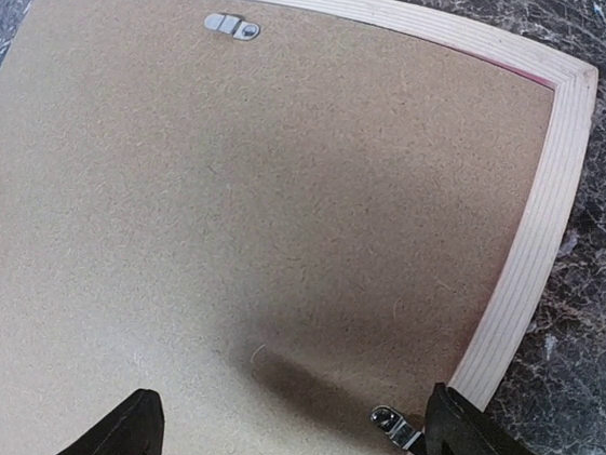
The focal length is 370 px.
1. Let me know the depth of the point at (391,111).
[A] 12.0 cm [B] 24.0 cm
[A]
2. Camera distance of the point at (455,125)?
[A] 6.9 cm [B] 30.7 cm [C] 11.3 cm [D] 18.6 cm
[C]
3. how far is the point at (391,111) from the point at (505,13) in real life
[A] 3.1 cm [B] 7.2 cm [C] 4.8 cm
[B]
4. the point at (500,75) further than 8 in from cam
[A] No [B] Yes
[A]
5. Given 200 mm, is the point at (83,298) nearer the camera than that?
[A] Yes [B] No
[A]
